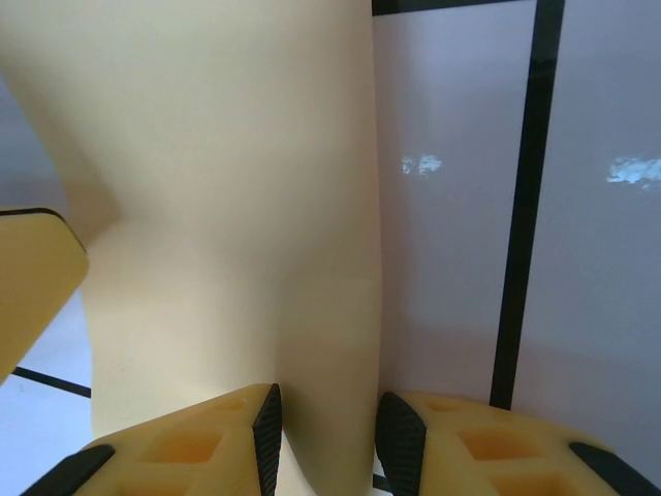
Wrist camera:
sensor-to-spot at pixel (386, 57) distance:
7.0 centimetres
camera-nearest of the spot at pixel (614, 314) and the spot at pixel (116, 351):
the spot at pixel (614, 314)
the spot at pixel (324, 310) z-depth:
8.1 centimetres
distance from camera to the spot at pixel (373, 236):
7.6 centimetres
